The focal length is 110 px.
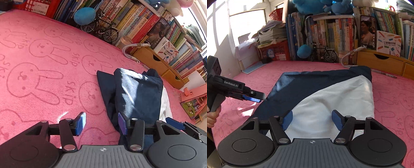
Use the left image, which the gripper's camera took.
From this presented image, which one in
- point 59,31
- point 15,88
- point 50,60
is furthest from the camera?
point 59,31

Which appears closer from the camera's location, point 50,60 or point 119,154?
point 119,154

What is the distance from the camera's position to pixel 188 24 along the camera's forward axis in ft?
1.53

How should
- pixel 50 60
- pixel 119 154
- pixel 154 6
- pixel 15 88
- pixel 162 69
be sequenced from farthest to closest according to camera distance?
pixel 162 69 → pixel 154 6 → pixel 50 60 → pixel 15 88 → pixel 119 154

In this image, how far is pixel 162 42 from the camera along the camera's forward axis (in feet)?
1.54

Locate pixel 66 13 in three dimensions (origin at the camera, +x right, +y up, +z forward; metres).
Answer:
(-0.132, 0.258, 0.334)

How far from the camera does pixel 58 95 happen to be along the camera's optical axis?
179mm

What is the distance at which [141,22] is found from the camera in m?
0.41

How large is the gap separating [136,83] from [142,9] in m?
0.35

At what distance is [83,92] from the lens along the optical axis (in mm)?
216

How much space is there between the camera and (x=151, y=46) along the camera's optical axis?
0.50 m

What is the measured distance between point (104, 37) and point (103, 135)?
38.6cm

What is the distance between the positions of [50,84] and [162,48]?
501 mm

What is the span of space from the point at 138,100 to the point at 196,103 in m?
0.62

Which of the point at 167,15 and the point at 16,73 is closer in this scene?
the point at 16,73

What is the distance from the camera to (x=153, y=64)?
53.4 centimetres

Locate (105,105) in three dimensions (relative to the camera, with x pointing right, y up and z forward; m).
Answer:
(0.004, -0.042, 0.219)

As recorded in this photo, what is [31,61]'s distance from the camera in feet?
0.61

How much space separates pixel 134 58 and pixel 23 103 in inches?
17.92

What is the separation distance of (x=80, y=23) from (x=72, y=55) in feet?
0.53

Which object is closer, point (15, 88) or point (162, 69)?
point (15, 88)

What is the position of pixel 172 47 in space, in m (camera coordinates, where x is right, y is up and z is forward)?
(0.338, 0.181, 0.461)

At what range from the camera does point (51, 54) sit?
0.23m
